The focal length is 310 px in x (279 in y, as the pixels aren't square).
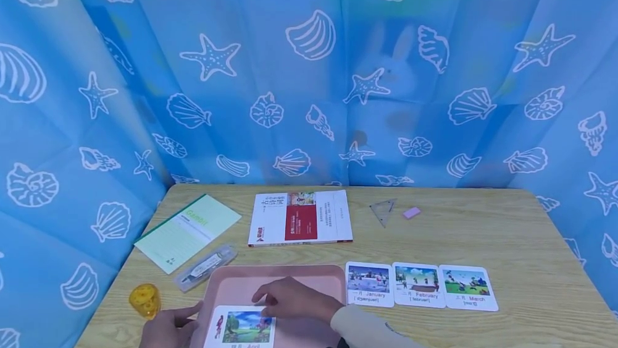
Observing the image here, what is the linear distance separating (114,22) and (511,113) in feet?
2.612

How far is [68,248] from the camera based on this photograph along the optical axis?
0.592 metres

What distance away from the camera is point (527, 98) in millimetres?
628

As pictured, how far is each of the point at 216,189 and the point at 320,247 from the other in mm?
351

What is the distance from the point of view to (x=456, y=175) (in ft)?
2.564

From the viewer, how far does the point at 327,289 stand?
617mm

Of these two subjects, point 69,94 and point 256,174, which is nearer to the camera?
point 69,94

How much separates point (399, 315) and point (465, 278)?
17.4 cm

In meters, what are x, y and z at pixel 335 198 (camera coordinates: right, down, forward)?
(0.068, 0.070, 0.797)

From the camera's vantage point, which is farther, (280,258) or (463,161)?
(463,161)

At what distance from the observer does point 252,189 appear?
85.1 cm

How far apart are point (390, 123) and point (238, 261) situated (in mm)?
484

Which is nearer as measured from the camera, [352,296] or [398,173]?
[352,296]

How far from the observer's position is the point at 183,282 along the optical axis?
0.638 meters

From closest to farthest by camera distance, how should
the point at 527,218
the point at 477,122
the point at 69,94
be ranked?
1. the point at 69,94
2. the point at 477,122
3. the point at 527,218

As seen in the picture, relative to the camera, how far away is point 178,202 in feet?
2.709

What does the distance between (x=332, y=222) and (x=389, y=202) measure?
0.171 m

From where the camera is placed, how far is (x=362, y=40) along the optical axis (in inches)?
21.67

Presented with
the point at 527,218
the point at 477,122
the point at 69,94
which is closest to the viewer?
the point at 69,94

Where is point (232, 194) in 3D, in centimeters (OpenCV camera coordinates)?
(-20.4, 6.1, 83.6)

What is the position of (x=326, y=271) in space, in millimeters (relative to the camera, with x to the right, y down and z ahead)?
(38, 228, 645)

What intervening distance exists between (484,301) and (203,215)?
0.660 meters

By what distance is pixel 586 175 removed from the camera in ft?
2.182
